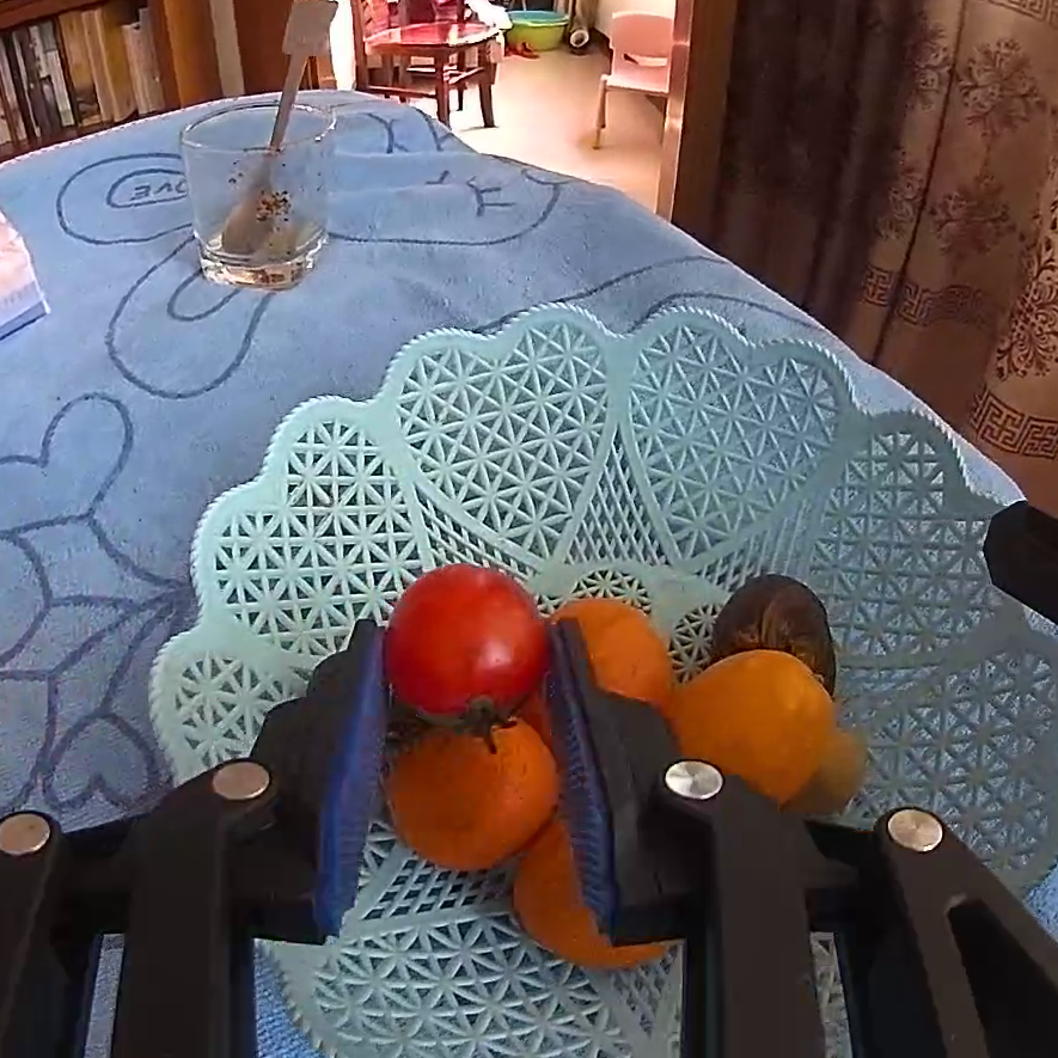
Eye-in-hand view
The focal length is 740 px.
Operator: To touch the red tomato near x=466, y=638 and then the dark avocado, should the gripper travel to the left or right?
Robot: Right
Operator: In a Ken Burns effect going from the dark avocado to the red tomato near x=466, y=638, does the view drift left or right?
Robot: Left
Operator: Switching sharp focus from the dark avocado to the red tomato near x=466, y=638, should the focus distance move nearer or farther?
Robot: Nearer
